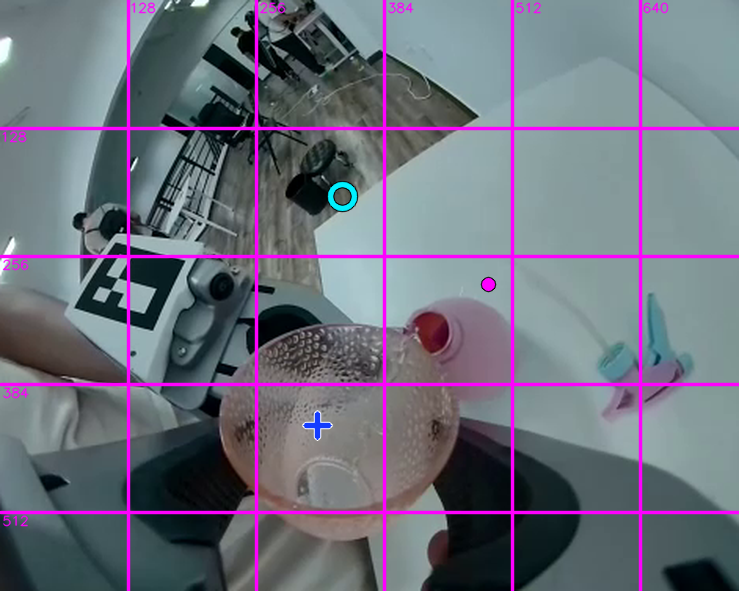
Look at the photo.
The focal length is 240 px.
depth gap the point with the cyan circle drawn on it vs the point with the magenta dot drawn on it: 1428 millimeters
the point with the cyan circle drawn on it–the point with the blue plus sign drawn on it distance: 1778 millimeters
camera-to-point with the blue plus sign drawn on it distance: 91 millimeters
